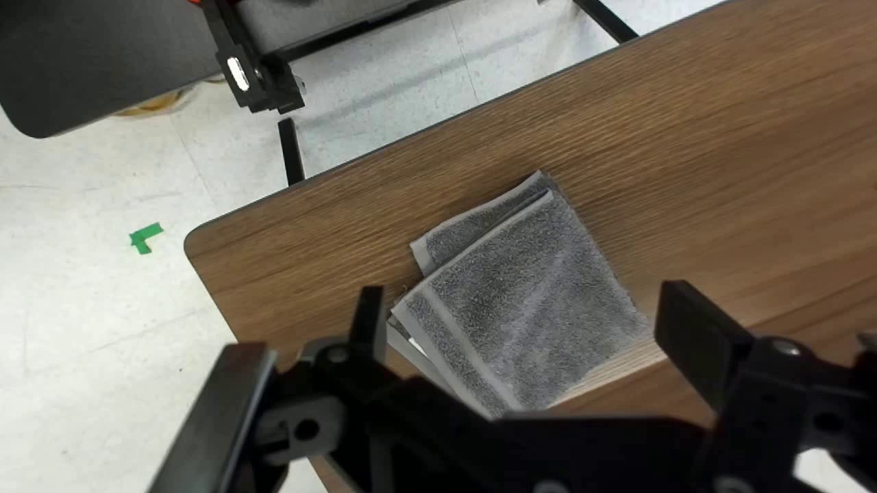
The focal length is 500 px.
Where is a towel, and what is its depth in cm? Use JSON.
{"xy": [519, 313], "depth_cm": 43.9}
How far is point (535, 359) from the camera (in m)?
0.45
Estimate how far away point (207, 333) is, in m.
1.20
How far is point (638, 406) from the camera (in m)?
0.49
